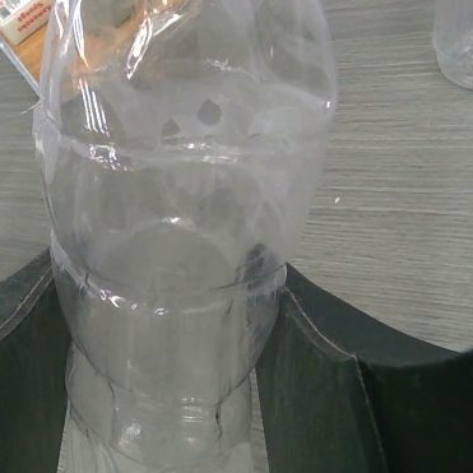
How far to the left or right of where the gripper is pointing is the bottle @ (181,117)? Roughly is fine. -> For the bottle @ (181,117): 4 millimeters to the right.
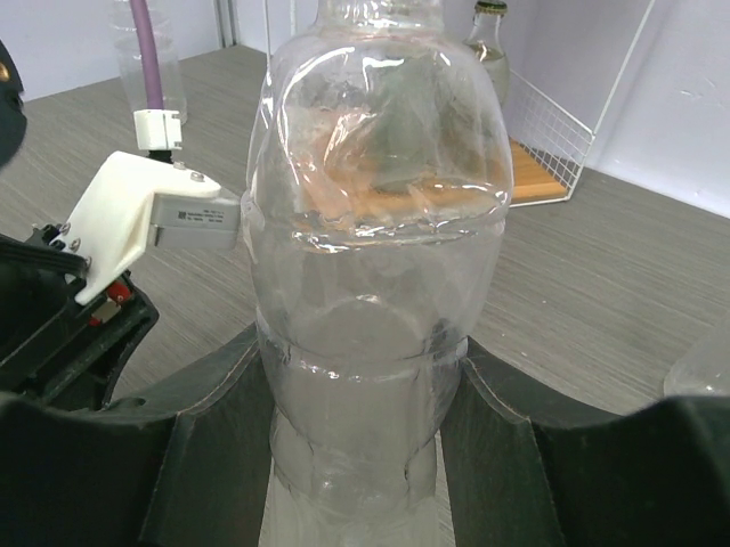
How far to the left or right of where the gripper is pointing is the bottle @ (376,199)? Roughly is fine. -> For the bottle @ (376,199): 5 millimeters to the right.
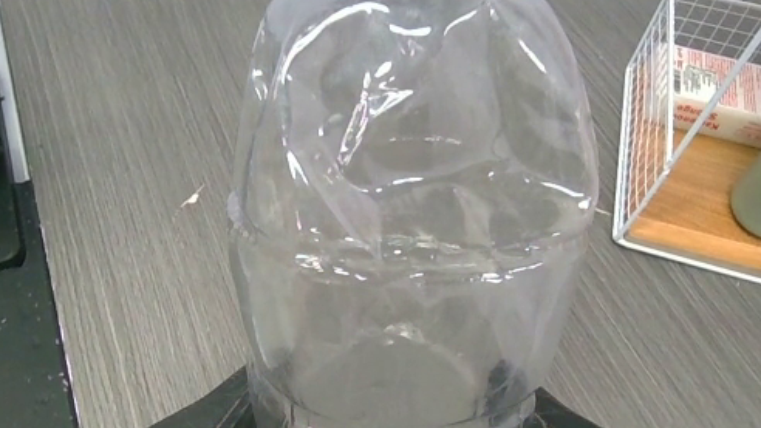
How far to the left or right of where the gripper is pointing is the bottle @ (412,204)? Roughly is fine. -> For the bottle @ (412,204): 5 millimeters to the right.
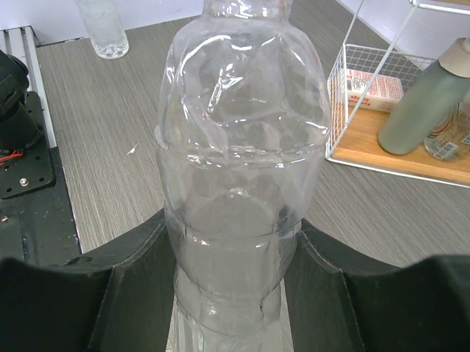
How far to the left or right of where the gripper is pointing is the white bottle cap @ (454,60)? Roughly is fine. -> For the white bottle cap @ (454,60): 261 millimeters to the right.
